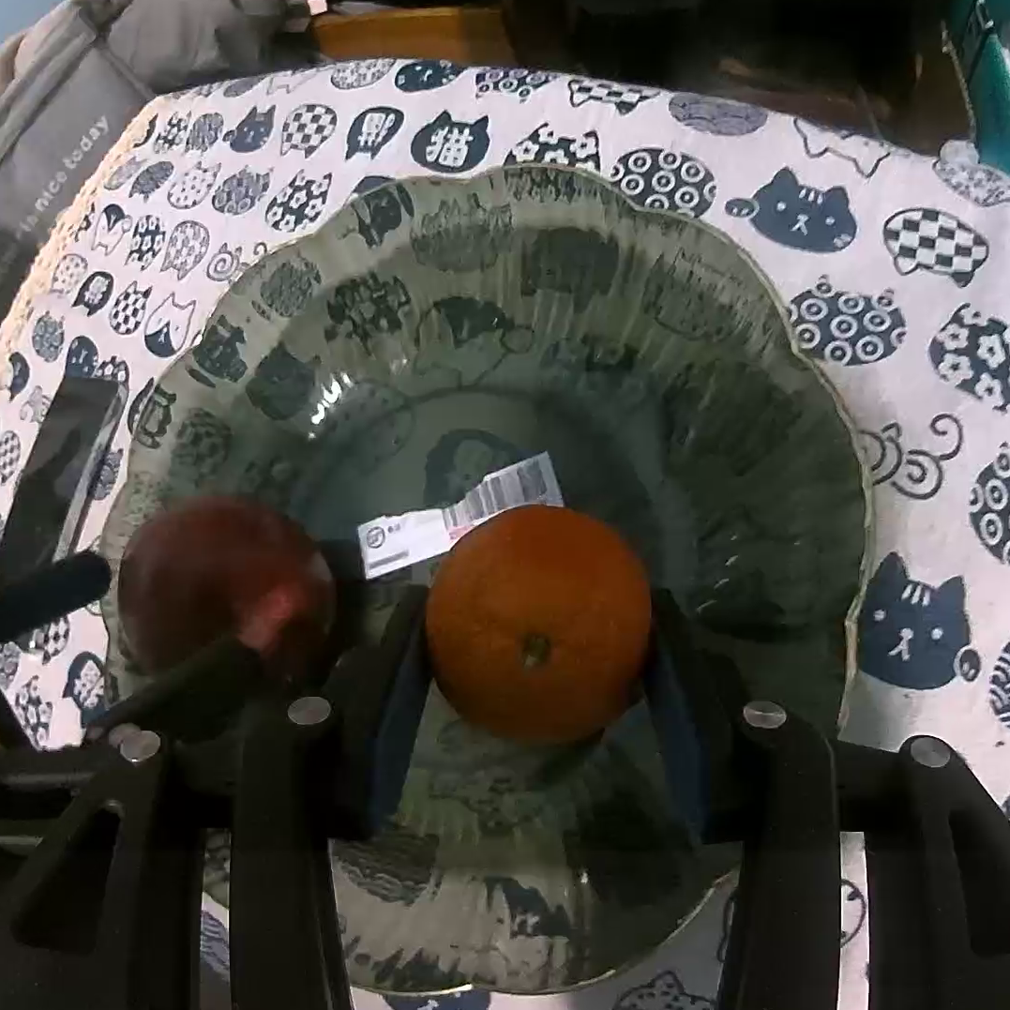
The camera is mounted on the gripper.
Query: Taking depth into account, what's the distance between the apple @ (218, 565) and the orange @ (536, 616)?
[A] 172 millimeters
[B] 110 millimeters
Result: [B]
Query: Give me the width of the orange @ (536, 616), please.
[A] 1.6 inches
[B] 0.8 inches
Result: [A]
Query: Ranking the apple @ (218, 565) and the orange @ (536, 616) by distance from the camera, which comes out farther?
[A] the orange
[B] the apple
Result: [B]
